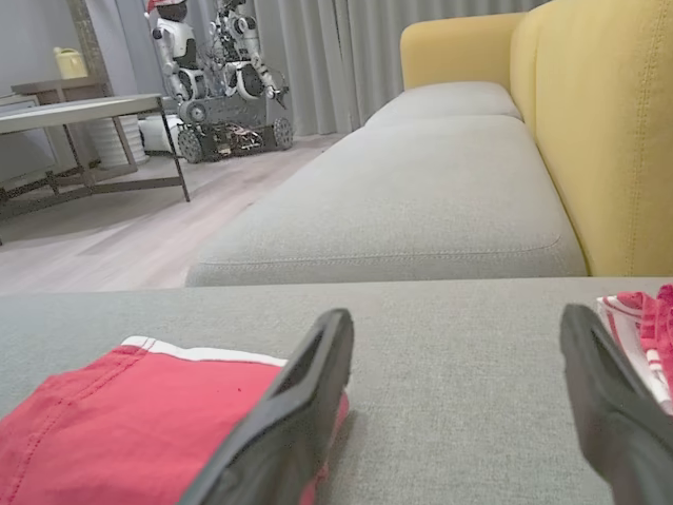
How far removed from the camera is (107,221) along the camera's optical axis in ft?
7.877

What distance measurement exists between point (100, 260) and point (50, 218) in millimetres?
831

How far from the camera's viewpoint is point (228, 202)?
2.461 meters

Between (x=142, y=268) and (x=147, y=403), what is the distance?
1.592 metres

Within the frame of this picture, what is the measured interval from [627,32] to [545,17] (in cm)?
101.7

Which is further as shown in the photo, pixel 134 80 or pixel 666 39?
pixel 134 80

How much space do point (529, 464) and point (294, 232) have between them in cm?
55.7

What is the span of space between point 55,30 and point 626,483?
3940mm

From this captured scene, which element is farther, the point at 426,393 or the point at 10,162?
the point at 10,162

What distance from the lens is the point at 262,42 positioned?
12.829 ft

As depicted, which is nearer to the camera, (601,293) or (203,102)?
(601,293)

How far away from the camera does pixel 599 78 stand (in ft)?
1.989

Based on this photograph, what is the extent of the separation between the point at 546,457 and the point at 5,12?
3.654 meters

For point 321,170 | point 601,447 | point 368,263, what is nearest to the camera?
point 601,447

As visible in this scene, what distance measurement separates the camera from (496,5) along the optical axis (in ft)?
11.249

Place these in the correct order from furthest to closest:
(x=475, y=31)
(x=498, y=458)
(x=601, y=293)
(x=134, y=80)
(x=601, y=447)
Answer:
(x=134, y=80), (x=475, y=31), (x=601, y=293), (x=498, y=458), (x=601, y=447)

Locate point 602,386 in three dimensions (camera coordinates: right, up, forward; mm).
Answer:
(44, -22, 79)

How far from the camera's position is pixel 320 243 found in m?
0.731

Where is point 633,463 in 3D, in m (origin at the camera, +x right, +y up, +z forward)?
(0.042, -0.030, 0.066)

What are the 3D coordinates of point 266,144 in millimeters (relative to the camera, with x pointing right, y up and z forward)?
(-427, 686, 3556)

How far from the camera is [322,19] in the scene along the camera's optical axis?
147.97 inches

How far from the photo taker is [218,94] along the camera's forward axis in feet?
11.989

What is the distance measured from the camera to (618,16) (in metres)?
0.555
